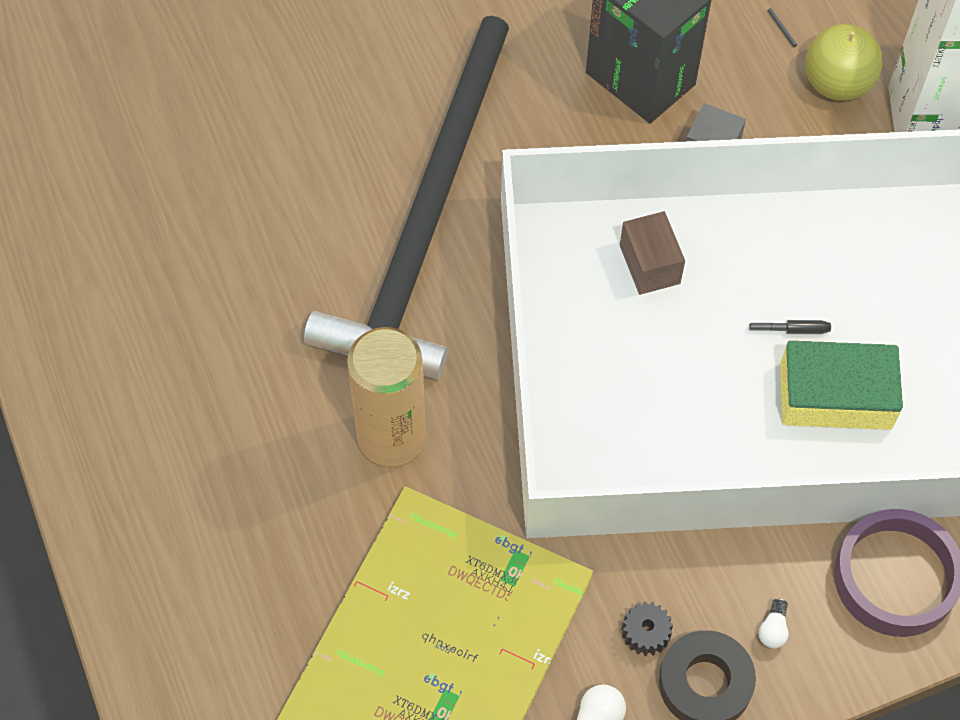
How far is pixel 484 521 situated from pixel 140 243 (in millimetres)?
372

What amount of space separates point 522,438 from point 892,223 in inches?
14.97

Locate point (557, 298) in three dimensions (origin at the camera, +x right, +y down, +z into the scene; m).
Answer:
(0.062, -0.049, 1.442)

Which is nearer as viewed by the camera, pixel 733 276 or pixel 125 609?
pixel 125 609

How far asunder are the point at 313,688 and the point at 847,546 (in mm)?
403

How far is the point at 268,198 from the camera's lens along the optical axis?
1.488 meters

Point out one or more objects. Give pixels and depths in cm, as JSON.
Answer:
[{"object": "hammer", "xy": [423, 210], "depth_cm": 145.3}]

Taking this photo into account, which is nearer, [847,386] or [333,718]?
[333,718]

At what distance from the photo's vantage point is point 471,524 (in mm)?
1342

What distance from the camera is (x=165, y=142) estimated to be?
59.56 inches

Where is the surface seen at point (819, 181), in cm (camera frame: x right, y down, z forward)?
(28.0, -14.7, 147.9)

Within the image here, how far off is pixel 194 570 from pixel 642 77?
54.2 cm

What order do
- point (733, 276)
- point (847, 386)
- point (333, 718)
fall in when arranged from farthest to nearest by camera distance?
1. point (733, 276)
2. point (847, 386)
3. point (333, 718)

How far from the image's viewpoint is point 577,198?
148.1 centimetres

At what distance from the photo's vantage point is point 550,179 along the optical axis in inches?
57.21

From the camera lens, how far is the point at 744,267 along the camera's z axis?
4.778 feet

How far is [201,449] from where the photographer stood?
138.2 centimetres

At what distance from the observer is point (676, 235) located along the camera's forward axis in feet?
4.823
